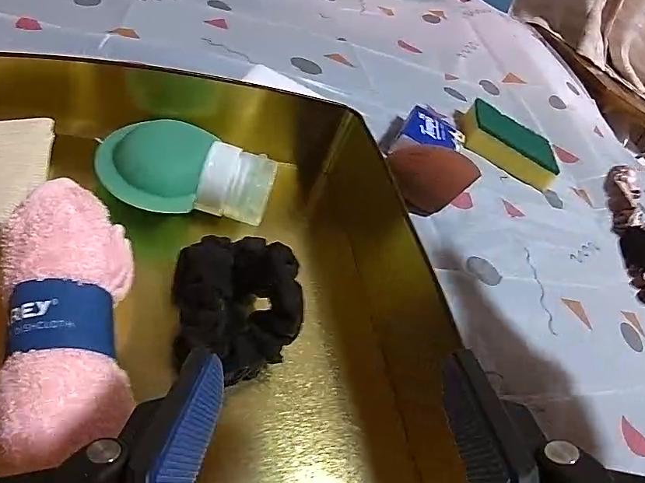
**How much jaw opening does the black scrunchie located at column 218, row 278 require in metres? A rough figure will do. Number only.**
0.05

**Please report the distance between the lens and the black scrunchie located at column 218, row 278. Answer in metres. A rough figure will do. Number only.**
0.19

